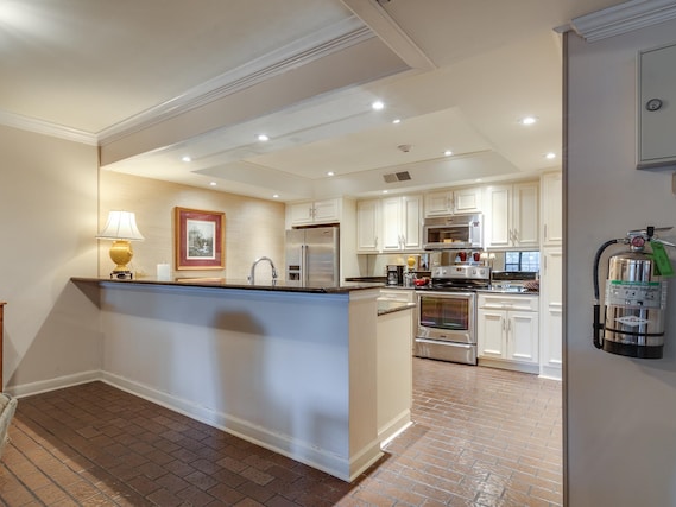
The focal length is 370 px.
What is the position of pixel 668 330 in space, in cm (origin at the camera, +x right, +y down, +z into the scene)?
(125, 29, 140)

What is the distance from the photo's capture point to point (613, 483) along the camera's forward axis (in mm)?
1482

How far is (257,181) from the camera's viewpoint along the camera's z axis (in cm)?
497

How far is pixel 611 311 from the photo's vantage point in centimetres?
142

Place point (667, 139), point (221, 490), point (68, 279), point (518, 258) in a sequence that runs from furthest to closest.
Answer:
point (518, 258), point (68, 279), point (221, 490), point (667, 139)

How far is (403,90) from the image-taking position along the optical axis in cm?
225

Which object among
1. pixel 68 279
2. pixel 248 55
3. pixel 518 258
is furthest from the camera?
pixel 518 258

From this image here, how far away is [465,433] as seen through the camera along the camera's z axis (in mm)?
2607

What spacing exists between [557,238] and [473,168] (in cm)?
121

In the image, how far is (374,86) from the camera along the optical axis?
2163 mm

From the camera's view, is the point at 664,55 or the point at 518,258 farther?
the point at 518,258

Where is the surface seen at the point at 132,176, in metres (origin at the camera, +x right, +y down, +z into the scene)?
(-2.32, -0.87, 4.22)

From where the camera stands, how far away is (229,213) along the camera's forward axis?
5.31m

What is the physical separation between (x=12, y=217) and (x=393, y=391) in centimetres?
365

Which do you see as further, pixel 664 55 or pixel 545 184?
pixel 545 184

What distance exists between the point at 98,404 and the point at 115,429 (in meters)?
0.66

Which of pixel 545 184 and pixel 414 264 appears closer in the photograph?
pixel 545 184

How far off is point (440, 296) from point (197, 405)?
120 inches

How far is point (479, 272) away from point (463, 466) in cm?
287

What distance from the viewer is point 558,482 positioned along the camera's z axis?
202 cm

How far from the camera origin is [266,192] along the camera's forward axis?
541 centimetres

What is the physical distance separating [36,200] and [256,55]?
2.64 m

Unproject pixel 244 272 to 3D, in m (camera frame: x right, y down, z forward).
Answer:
(-1.38, 0.28, 5.50)
